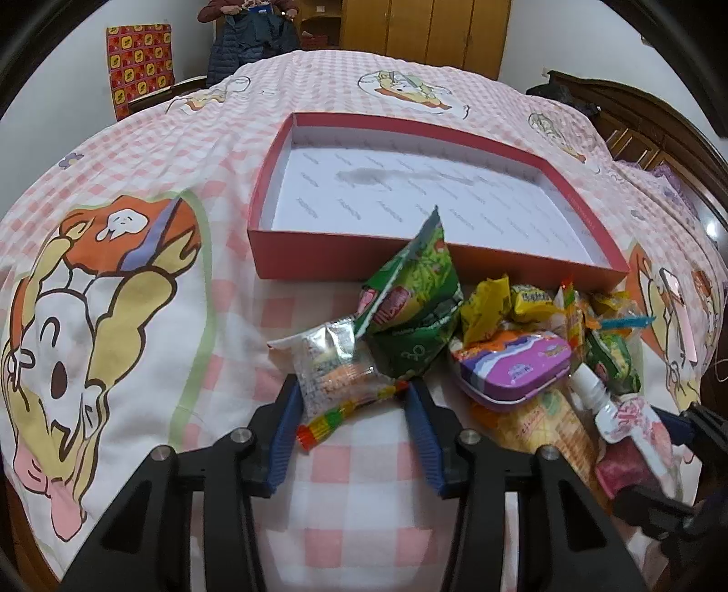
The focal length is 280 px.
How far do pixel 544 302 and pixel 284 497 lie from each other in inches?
5.86

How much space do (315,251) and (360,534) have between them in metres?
0.119

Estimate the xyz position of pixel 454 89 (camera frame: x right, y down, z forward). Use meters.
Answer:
(0.300, -0.654, 0.588)

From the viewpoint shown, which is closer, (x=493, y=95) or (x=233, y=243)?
(x=233, y=243)

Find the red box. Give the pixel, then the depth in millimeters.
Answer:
(291,267), 129 millimeters

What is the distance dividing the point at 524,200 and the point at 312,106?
0.351 meters

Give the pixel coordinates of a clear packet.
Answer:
(332, 374)

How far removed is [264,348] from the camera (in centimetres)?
12.2

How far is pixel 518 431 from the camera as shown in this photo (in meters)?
0.094

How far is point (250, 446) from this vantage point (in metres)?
0.072

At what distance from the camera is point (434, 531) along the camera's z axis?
0.079 metres

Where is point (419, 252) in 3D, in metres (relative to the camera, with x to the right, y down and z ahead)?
(0.025, -0.022, 0.102)

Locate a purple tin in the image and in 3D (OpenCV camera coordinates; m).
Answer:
[514,369], at (0.063, 0.023, 0.094)

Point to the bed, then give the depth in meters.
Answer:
[355,497], 0.091 meters

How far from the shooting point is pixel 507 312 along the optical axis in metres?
0.116

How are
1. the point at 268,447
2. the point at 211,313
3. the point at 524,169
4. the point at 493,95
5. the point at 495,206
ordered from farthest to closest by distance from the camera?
the point at 493,95 → the point at 524,169 → the point at 495,206 → the point at 211,313 → the point at 268,447

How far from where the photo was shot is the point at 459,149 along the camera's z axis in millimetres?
232

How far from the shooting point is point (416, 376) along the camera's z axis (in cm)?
11.2

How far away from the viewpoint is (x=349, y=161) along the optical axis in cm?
20.6

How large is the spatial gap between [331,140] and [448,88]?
2.238ft

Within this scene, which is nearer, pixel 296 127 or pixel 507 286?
pixel 507 286

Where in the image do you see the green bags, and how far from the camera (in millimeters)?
(419, 310), 103 millimeters
